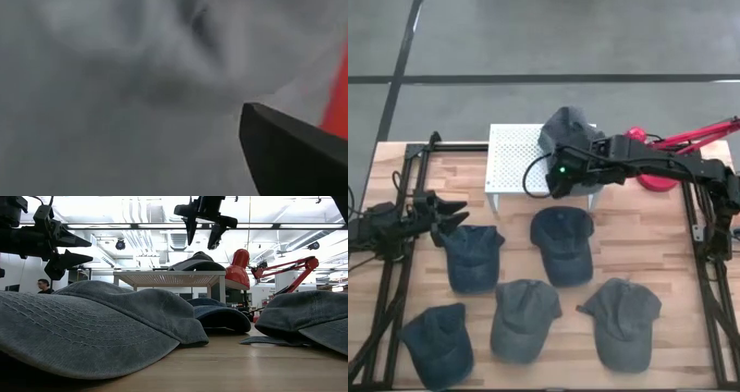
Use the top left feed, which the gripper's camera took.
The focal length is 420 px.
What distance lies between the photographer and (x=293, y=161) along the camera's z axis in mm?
95

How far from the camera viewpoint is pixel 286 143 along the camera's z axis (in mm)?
96

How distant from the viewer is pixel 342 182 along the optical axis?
8.2 cm

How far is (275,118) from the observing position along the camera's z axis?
0.10 metres

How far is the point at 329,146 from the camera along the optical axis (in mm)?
90

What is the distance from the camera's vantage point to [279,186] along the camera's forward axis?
101mm
